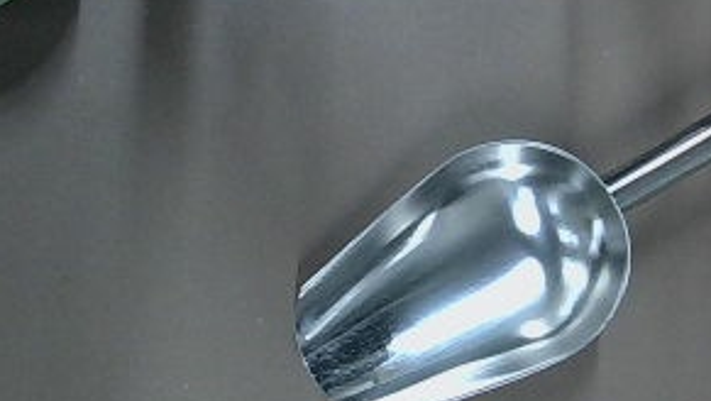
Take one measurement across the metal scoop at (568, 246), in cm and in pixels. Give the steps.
True size ≈ 8.6 cm
Edge pixels: (515, 140), (607, 323)
Size in the image = √((607 − 515)² + (323 − 140)²) = 205 px
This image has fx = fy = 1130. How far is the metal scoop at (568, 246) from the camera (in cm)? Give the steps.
Depth = focal length × true size ÷ size in the image = 1130 × 8.6 ÷ 205 = 47.4 cm
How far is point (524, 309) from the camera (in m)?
0.487
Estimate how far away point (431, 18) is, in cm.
52.0
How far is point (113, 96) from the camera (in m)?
0.509
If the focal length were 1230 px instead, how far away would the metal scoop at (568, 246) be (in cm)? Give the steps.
Depth = focal length × true size ÷ size in the image = 1230 × 8.6 ÷ 205 = 51.6 cm
